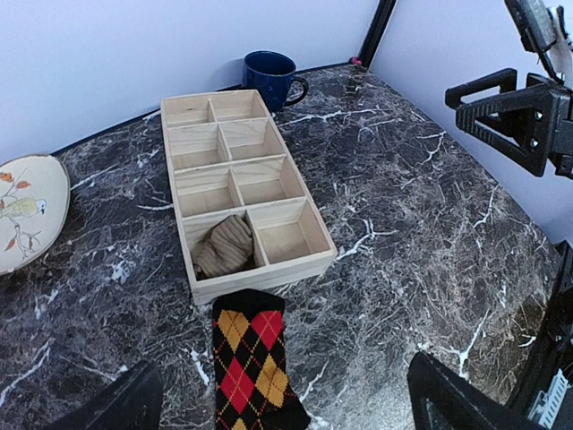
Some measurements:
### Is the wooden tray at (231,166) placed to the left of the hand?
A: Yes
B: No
A

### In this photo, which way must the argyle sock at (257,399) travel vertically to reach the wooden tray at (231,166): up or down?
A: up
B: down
A

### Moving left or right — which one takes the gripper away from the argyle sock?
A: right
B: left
A

